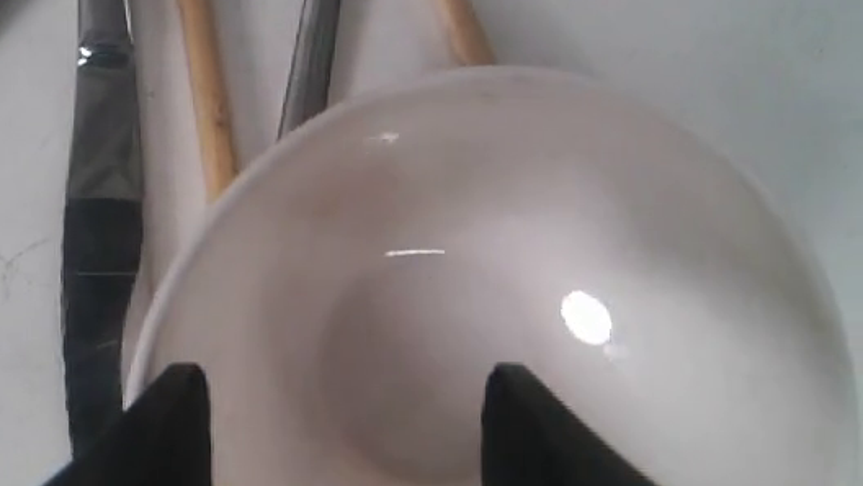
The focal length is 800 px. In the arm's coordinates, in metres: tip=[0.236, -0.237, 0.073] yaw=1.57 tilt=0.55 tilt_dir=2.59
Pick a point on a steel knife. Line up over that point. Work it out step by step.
Steel knife: pixel (100, 161)
Going straight down, the gripper lands at: (292, 394)
Offset right in the image ≈ -0.035 m
Offset up in the image ≈ 0.044 m
Image right, in the arm's axes = (cos(yaw), sin(yaw)) = (cos(1.57), sin(1.57)) = (0.001, 1.000)
Image up, in the arm's axes = (-sin(yaw), cos(yaw)) = (-1.000, 0.001)
Move = offset right × image right + offset up × image up = -0.035 × (0.001, 1.000) + 0.044 × (-1.000, 0.001) = (-0.044, -0.035) m
Goal = tip + move = (0.236, -0.237) + (-0.044, -0.035) = (0.192, -0.272) m
Length of the move = √((-0.044)² + (-0.035)²) = 0.056 m
Already lined up (within 0.02 m)? 0.056 ≥ 0.02, so no
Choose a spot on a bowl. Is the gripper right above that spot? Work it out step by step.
Bowl: pixel (522, 261)
Going straight down, the gripper lands at: (292, 394)
Offset right in the image ≈ 0.049 m
Offset up in the image ≈ 0.025 m
Image right, in the arm's axes = (cos(yaw), sin(yaw)) = (cos(1.57), sin(1.57)) = (0.001, 1.000)
Image up, in the arm's axes = (-sin(yaw), cos(yaw)) = (-1.000, 0.001)
Move = offset right × image right + offset up × image up = 0.049 × (0.001, 1.000) + 0.025 × (-1.000, 0.001) = (-0.025, 0.049) m
Goal = tip + move = (0.236, -0.237) + (-0.025, 0.049) = (0.211, -0.188) m
Length of the move = √((-0.025)² + 0.049²) = 0.055 m
Lined up (within 0.02 m)? 0.055 ≥ 0.02, so no
